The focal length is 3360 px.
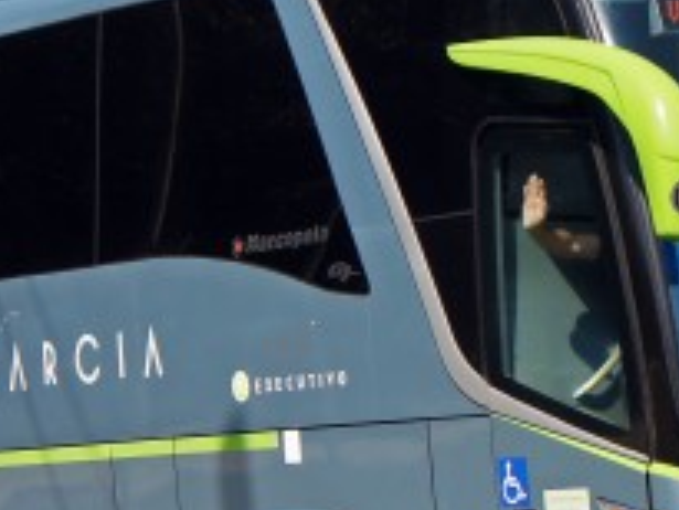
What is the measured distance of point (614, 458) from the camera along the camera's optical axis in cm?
1231

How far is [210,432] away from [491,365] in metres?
2.03

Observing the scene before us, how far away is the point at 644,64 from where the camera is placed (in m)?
11.8

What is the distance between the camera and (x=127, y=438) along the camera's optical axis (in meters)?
15.1

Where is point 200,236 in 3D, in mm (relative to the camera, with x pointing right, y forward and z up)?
(-602, 14528, 79)

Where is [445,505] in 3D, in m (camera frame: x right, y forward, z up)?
(0.41, 13.08, -0.97)

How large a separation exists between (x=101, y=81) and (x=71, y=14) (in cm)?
45

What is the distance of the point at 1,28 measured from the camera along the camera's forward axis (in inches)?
638

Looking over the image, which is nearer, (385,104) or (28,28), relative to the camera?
(385,104)

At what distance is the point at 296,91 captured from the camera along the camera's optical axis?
13.9 meters

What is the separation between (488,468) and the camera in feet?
42.2

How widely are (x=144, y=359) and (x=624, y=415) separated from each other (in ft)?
10.5

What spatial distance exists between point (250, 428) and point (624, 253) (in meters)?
2.49

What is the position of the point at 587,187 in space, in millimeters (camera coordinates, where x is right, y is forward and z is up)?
(926, 12539, 253)

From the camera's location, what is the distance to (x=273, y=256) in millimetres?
14014

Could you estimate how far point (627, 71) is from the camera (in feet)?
38.6

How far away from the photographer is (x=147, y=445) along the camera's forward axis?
1493cm

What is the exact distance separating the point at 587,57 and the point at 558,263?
97 centimetres

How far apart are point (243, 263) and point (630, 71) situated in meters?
2.93
